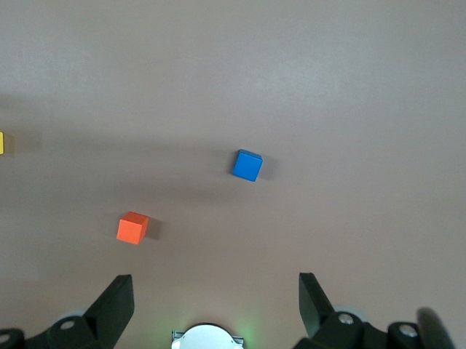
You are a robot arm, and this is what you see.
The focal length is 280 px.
Depth-wise, along the approach, the blue block near 248,165 lies in front of the fingers by 414 mm.
The gripper is lined up with the blue block near 248,165 once it moves 43 mm right and 33 mm up.
